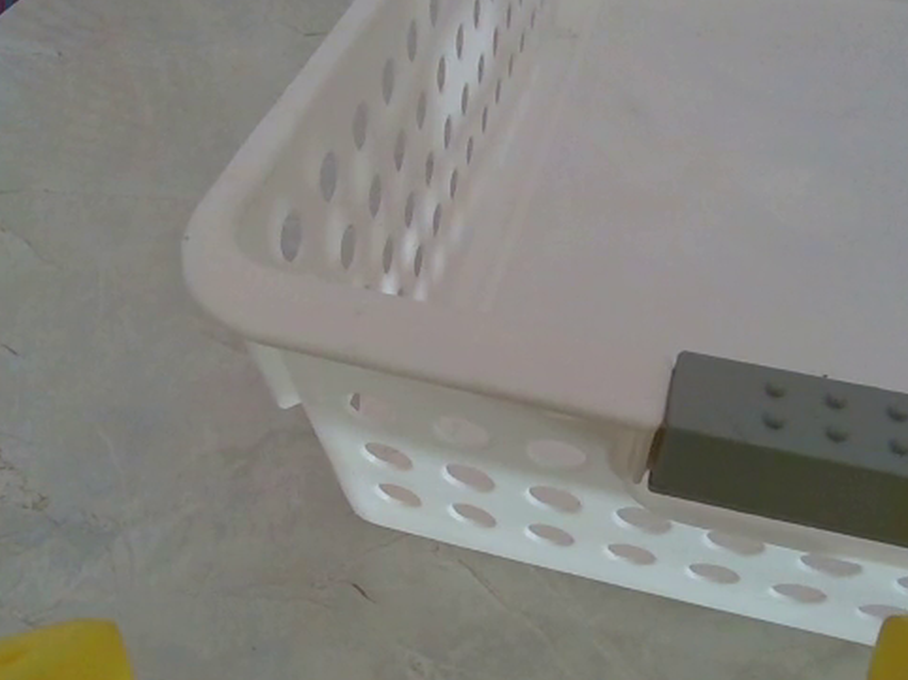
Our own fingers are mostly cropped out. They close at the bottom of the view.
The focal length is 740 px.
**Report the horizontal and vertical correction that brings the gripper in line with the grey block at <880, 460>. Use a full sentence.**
Depth aside, aligning with the grey block at <880, 460> needs a move of 0.041 metres to the right and 0.030 metres up.

